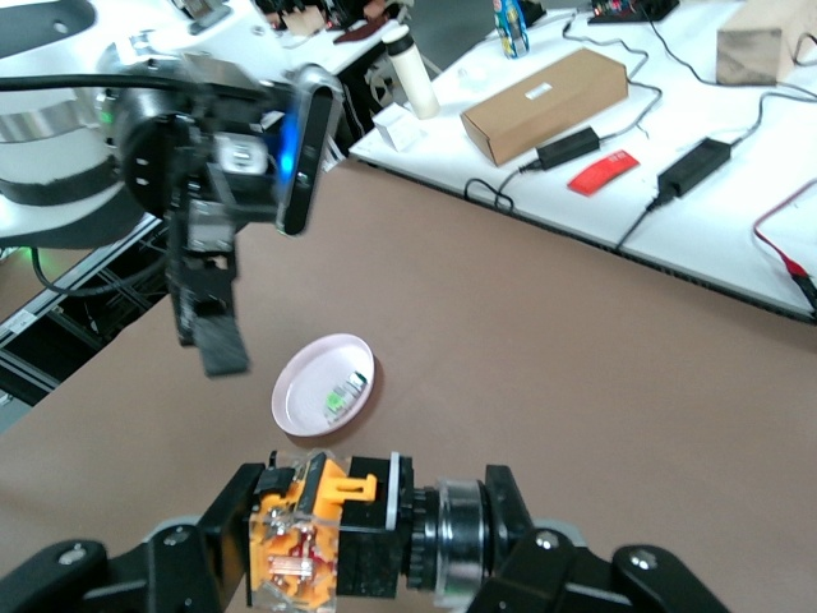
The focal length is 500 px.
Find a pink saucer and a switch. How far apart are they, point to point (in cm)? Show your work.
Pink saucer: pixel (307, 397), depth ≈ 79.9 cm
Switch: pixel (329, 535), depth ≈ 12.6 cm
Difference in the image plane ≈ 17.2 cm
Depth difference = 79.9 − 12.6 = 67.3 cm
Total distance = √(difference in the image plane² + depth difference²) = √(17.2² + 67.3²) = 69.5 cm
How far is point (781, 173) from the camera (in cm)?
71.1
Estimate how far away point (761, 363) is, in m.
0.546
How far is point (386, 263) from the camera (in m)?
0.955
